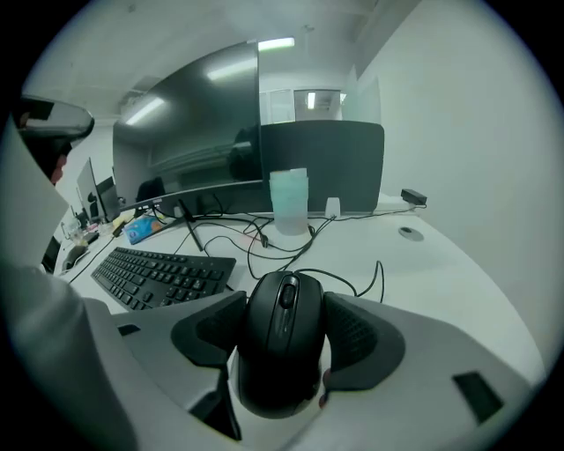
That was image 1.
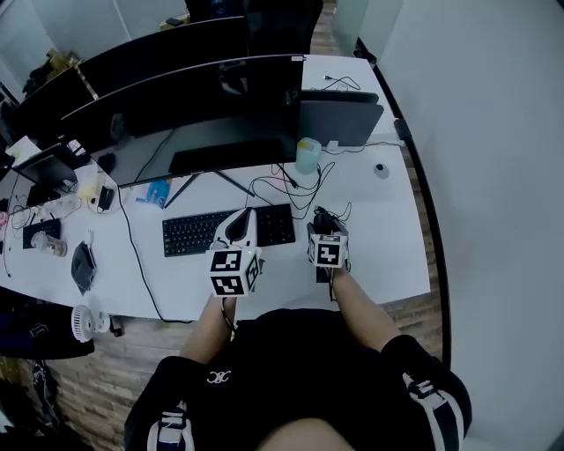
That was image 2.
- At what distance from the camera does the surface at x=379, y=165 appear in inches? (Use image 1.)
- Roughly 13.0in from the viewpoint.
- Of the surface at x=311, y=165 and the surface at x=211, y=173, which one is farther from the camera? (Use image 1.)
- The surface at x=311, y=165 is further away.
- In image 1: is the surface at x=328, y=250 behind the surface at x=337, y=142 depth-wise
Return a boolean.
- False
